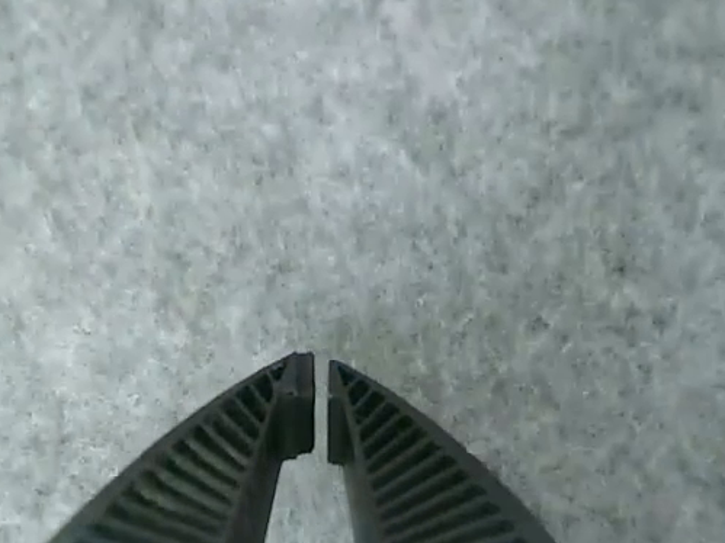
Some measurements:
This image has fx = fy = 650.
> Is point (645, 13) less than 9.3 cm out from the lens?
no
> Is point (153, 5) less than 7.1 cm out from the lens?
no
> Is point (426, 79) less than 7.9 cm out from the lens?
no
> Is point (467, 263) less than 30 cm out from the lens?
yes
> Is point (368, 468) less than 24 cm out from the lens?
yes
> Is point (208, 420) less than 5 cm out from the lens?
no
